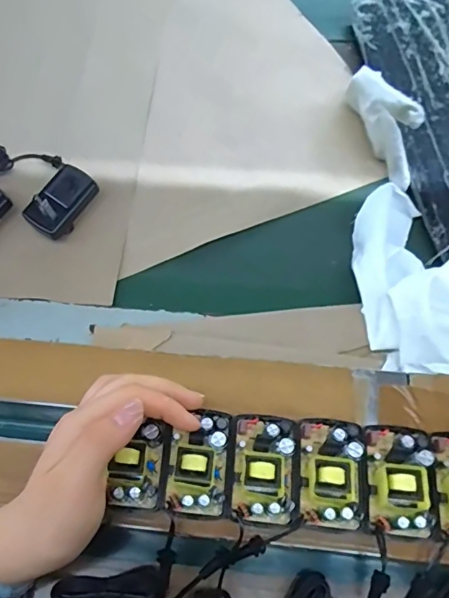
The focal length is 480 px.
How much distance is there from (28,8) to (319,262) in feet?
2.22

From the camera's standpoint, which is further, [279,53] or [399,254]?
[279,53]

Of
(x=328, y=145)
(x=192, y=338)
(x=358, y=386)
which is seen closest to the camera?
(x=358, y=386)

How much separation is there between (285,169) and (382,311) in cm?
19.9

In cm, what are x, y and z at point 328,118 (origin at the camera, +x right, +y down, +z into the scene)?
(10.8, -18.9, 55.0)

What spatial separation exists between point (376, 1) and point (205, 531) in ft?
1.98

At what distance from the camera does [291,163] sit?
52.7cm

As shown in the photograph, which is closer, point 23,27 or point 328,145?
point 328,145

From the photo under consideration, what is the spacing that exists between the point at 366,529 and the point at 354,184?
0.34m

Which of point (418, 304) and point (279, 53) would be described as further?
point (279, 53)

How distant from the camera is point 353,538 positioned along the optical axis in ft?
0.97

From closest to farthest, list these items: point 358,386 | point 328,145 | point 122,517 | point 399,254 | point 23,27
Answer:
point 122,517 → point 358,386 → point 399,254 → point 328,145 → point 23,27

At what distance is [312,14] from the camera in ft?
2.03

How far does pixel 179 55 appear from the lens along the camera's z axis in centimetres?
56.6

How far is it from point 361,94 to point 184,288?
26.3 centimetres

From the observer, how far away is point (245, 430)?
1.036 feet

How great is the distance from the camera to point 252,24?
60.9cm

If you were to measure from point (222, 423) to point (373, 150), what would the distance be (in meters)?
0.34

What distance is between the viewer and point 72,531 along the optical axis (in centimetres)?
23.1

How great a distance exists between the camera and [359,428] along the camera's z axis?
1.041ft

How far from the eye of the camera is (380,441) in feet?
1.05

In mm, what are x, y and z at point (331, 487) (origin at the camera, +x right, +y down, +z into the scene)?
(65, 116, 292)

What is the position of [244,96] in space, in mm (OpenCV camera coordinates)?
(19, -221, 564)
